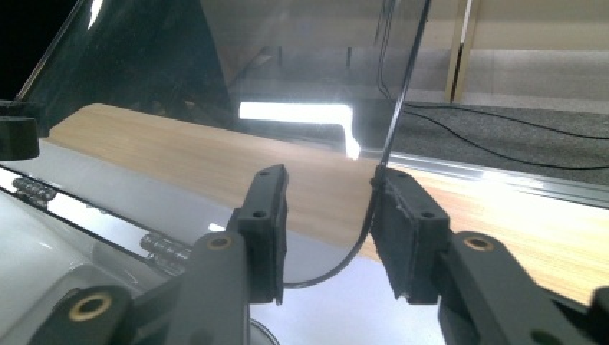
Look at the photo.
Q1. Pick the nearer of the point at 527,49 and the point at 325,322. Reply in plain English.
A1. Of the point at 527,49 and the point at 325,322, nearest the camera position is the point at 325,322.

Q2. Along the viewing direction, how far away is the point at 437,76? Reply in plain English.
A2. The depth at the point at 437,76 is 144.2 centimetres.

Q3. What distance separates the point at 572,137 from the camera? Reply in plain English.
A3. The range from the camera to the point at 572,137 is 110.5 centimetres.

Q4. Tell me whether the point at 473,112 is closer to the camera than the point at 260,298. Reply YES or NO.
A4. NO.

Q5. What is the distance between the camera and the point at 519,227? Reply in plain English.
A5. In camera coordinates, the point at 519,227 has a depth of 22.0 centimetres.

